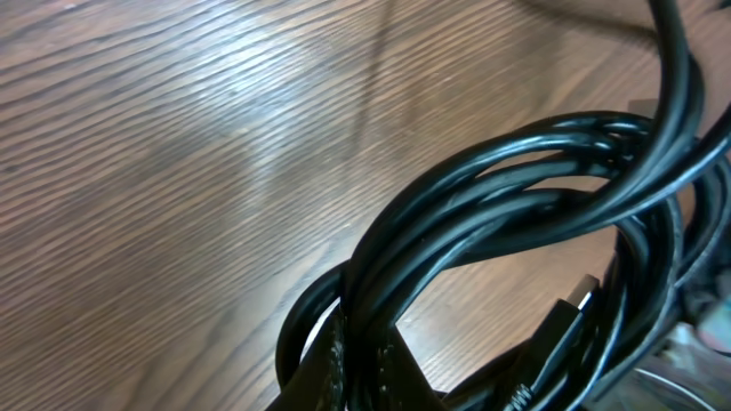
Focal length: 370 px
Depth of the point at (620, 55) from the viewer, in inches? Approximately 11.4 in
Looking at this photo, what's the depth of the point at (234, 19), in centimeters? Approximately 18.5 cm
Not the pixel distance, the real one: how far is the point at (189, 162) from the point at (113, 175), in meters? Approximately 0.034 m
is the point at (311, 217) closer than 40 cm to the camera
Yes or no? Yes
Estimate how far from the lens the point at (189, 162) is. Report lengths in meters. Approximately 0.188 m
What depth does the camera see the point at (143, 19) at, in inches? Approximately 6.7 in
